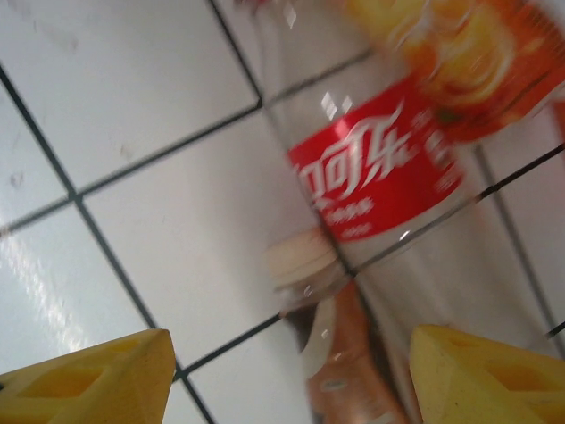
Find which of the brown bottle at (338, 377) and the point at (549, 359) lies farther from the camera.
The brown bottle at (338, 377).
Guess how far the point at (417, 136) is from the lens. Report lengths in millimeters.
127 millimeters.
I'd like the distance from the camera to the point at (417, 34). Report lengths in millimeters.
141 millimeters.
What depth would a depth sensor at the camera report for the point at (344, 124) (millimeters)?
124 millimeters.
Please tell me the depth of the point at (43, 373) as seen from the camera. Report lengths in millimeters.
68 millimeters.
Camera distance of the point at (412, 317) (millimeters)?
197 millimeters.
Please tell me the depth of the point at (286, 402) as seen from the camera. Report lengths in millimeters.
185 millimeters.
